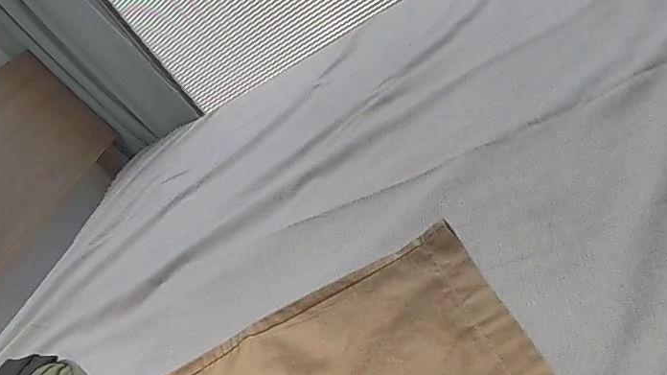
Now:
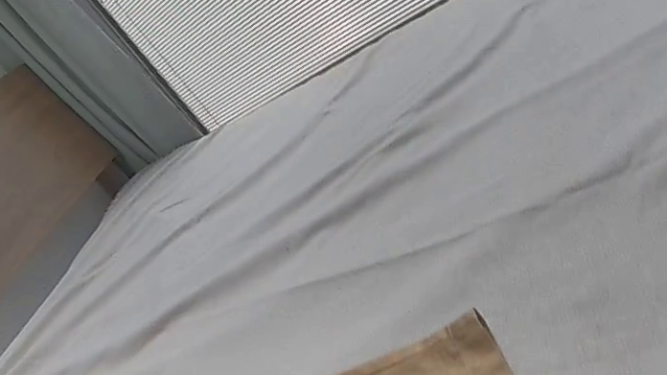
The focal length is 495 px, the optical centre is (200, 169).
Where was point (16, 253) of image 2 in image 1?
[22, 228]
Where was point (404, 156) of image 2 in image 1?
[386, 114]
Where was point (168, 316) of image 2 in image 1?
[171, 267]
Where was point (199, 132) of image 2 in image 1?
[197, 114]
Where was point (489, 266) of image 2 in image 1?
[457, 190]
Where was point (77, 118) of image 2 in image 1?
[79, 102]
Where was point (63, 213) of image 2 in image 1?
[67, 191]
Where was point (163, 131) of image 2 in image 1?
[162, 114]
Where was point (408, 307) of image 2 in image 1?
[388, 229]
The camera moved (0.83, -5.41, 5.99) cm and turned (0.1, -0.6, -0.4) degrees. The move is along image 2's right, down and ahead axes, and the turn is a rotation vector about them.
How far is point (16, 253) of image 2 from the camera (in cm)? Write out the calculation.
In image 1: (22, 228)
Lens distortion: too large to triangulate
Estimated depth ≈ 114.7 cm
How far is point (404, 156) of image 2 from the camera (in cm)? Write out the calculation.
In image 1: (386, 114)
Lens distortion: too large to triangulate
Estimated depth ≈ 56.0 cm
